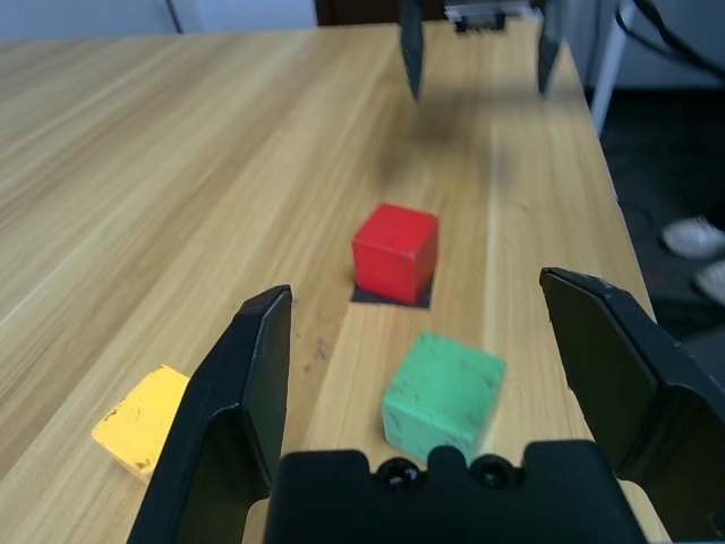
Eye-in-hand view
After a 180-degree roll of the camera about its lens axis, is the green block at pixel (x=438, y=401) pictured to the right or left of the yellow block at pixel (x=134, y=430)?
Left
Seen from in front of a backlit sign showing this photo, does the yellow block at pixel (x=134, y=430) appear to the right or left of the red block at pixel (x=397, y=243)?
Left
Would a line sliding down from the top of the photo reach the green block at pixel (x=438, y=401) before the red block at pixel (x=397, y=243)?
No
